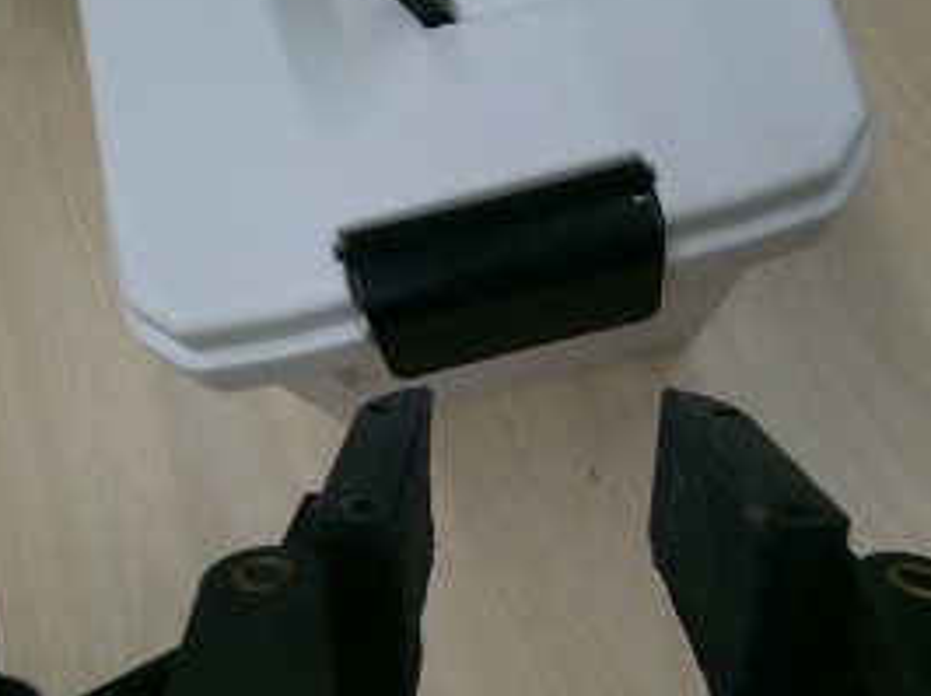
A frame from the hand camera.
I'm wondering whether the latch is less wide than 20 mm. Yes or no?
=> No
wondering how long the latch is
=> I'd put the latch at 67 mm.
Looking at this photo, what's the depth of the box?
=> About 169 mm from the camera.
